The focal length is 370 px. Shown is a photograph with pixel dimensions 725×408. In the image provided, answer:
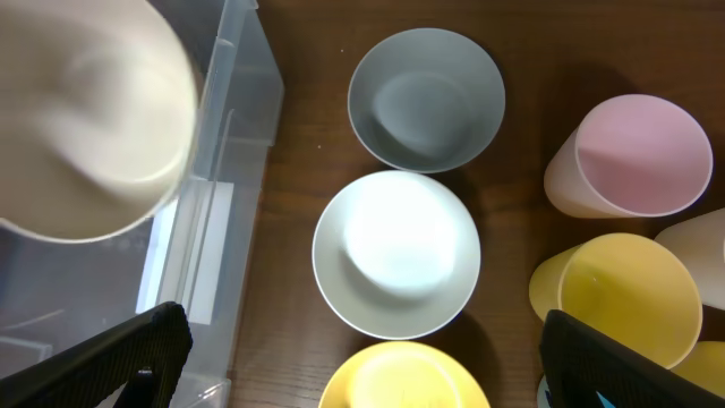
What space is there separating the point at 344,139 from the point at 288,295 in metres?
0.144

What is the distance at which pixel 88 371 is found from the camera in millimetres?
65

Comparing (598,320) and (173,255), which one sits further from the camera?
(598,320)

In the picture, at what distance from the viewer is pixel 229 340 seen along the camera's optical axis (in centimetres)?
30.7

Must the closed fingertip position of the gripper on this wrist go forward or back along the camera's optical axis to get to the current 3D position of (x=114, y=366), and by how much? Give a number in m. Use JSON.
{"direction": "back", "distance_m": 0.024}

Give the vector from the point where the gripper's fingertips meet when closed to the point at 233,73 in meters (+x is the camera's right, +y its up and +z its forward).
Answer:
(-0.075, 0.112, 0.124)

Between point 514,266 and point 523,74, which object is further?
point 523,74

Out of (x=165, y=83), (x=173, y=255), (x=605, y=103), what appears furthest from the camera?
(x=165, y=83)

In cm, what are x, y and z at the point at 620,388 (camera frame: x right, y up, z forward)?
(4.6, -3.3, 6.4)

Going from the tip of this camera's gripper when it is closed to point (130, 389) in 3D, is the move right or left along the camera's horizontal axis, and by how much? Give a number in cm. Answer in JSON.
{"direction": "left", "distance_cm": 4.8}

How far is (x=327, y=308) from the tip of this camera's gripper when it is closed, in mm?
218

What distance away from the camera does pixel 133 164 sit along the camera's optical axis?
28.4cm

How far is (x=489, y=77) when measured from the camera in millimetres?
286

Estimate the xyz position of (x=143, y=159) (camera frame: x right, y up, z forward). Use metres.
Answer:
(-0.167, 0.034, 0.283)

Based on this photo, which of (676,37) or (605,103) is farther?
(676,37)

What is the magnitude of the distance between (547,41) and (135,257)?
0.418m

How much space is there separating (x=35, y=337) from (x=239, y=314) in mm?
192

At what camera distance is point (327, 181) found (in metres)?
0.325

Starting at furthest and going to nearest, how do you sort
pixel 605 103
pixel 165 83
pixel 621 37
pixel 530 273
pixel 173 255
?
pixel 621 37
pixel 530 273
pixel 165 83
pixel 605 103
pixel 173 255

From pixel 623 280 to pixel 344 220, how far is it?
0.202 m

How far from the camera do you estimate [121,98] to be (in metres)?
0.276

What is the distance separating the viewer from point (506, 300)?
0.951ft

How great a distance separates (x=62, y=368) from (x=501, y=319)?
285 millimetres

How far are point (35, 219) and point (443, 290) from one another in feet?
0.978

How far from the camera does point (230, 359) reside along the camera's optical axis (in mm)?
306

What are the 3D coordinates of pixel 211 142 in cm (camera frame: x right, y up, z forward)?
(-8.1, 3.3, 20.1)

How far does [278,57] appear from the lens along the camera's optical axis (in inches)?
13.92
